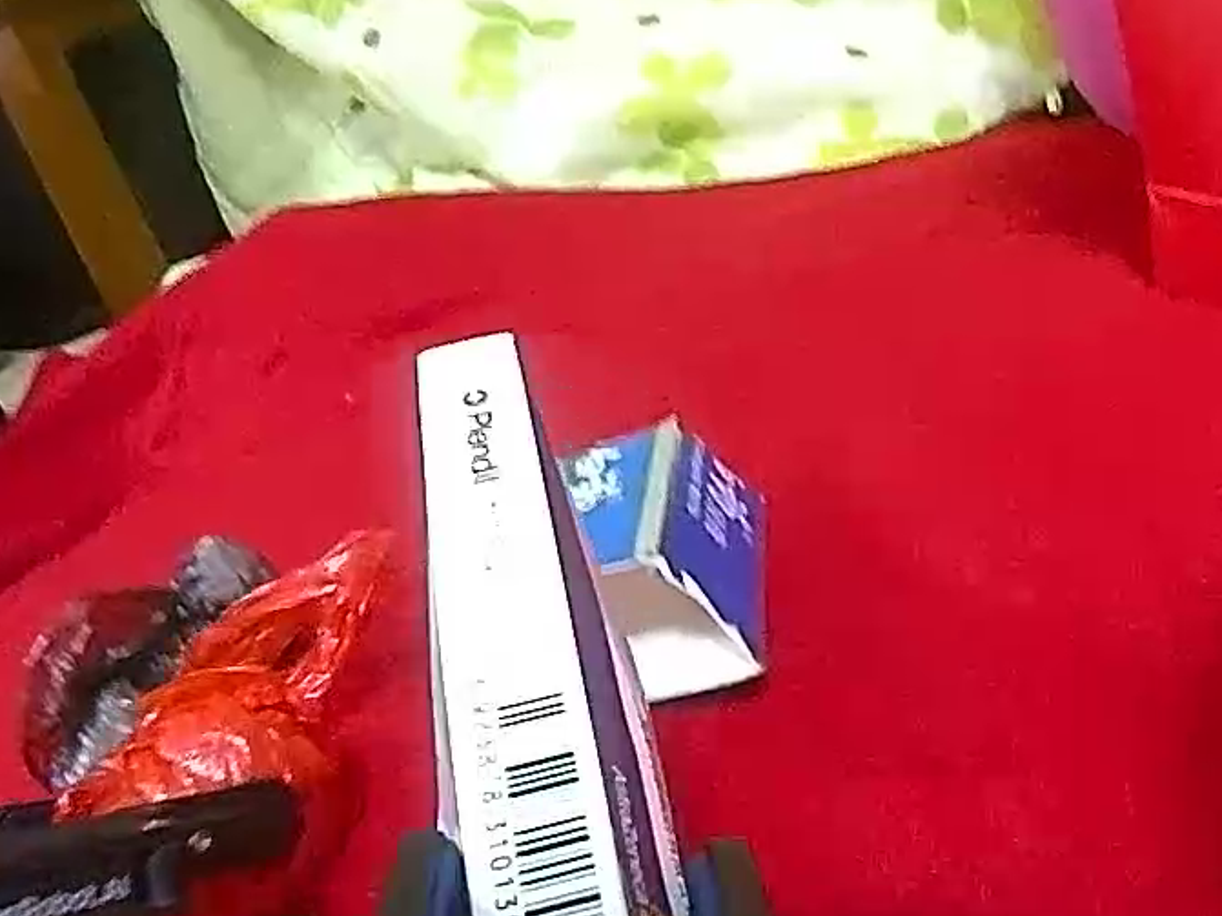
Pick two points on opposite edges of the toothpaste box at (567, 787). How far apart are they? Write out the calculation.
Actual span ≈ 2.5 cm
Endpoints: (440, 794), (660, 783)
Span in the image = √((660 - 440)² + (794 - 783)²) = 220 px
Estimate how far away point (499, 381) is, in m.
0.166
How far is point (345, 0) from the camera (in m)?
0.908
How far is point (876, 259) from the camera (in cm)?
48.4
